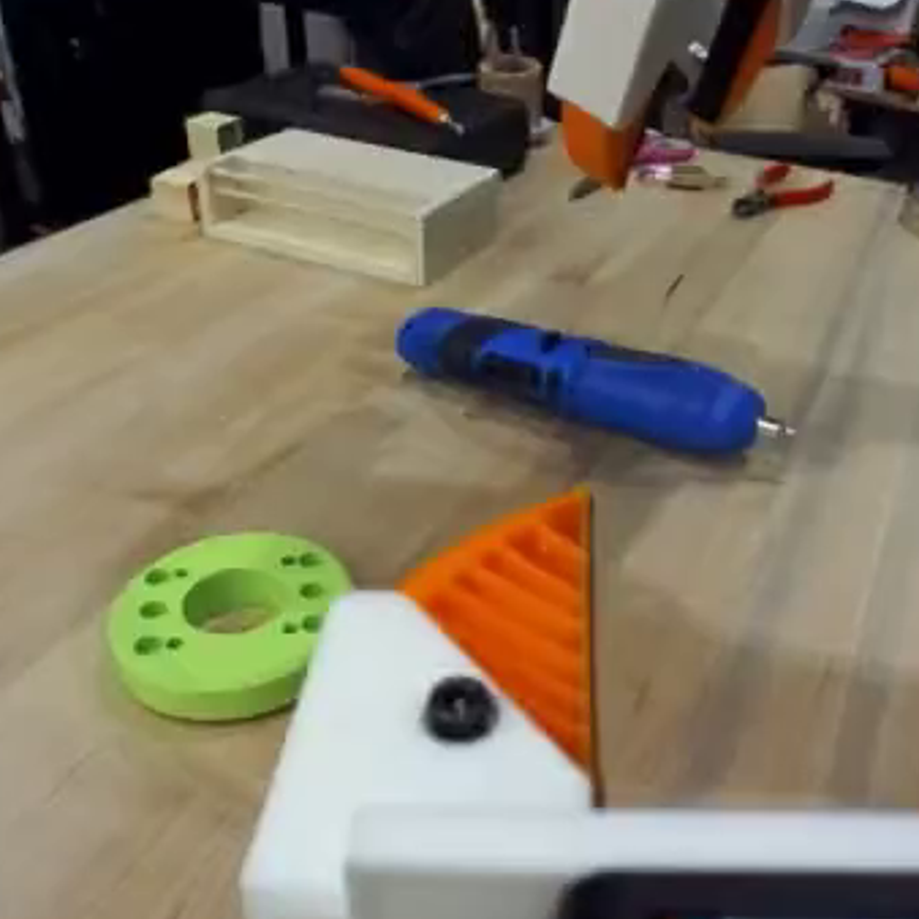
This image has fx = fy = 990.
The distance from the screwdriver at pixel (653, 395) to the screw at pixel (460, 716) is 0.38 metres.
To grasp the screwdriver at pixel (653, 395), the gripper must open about 0.04 metres.
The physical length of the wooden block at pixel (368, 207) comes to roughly 0.21 metres.
